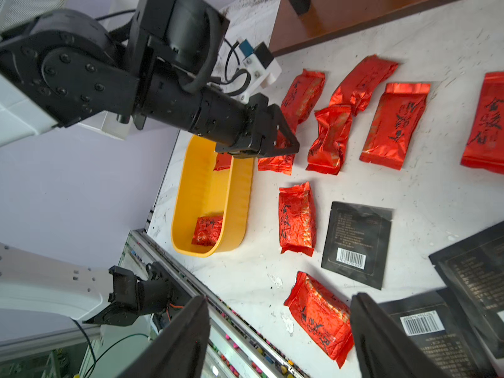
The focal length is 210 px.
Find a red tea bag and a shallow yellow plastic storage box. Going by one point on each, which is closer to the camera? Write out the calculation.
Red tea bag: at (402, 103), depth ~ 27.0 cm
Shallow yellow plastic storage box: at (213, 192), depth ~ 48.3 cm
Depths: 27.0 < 48.3
Answer: red tea bag
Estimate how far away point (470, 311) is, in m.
0.203
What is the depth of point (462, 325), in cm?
20.3
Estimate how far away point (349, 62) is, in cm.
35.3
